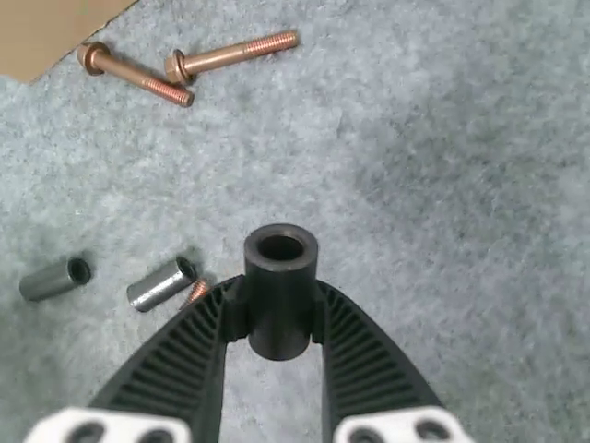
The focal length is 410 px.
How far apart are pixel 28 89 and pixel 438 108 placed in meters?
0.26

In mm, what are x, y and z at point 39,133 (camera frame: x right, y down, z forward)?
(-169, -56, 266)

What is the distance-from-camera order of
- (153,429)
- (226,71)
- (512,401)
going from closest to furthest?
(153,429) → (512,401) → (226,71)

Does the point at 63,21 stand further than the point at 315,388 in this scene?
Yes

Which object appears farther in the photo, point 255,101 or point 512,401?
point 255,101

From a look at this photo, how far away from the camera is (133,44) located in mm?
258

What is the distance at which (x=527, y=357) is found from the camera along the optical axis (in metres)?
0.20

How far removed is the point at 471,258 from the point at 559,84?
0.10 metres

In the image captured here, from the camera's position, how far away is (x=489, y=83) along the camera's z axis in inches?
8.31

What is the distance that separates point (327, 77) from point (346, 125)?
29mm

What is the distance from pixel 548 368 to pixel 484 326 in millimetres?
33

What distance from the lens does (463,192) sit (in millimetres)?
209

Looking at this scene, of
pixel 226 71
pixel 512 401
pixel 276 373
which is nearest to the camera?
pixel 512 401

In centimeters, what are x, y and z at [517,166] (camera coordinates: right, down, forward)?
(10.5, -2.7, 20.5)

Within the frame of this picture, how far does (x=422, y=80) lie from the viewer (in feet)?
0.72

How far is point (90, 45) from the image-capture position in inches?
9.65

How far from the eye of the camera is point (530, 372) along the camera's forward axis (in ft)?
0.64

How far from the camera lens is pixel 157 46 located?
0.833ft

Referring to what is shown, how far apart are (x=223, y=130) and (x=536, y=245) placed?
17.5cm

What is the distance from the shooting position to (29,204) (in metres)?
0.26

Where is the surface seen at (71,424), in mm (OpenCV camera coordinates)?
(-39, 34, 70)

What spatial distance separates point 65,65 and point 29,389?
0.20 meters
